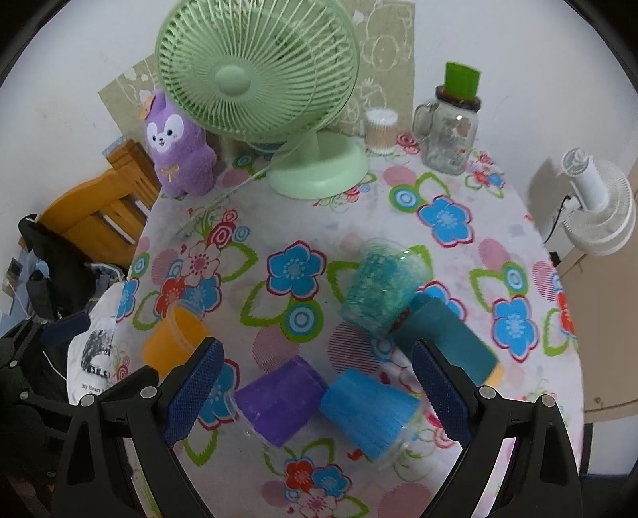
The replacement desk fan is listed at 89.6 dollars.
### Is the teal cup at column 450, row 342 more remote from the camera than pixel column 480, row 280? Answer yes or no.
no

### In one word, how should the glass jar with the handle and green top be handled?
Carefully

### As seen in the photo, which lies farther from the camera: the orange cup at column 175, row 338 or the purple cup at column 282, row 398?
the orange cup

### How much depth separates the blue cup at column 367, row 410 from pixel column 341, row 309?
~67 mm

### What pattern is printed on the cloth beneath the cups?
Colourful flowers, leaves and circles

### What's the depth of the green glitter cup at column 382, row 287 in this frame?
~213 mm

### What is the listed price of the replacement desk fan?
The replacement desk fan is listed at 89.6 dollars.

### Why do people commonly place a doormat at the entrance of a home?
A doormat allows people to wipe dirt and moisture from their shoes before they enter.

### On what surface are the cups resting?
A table covered with a cloth

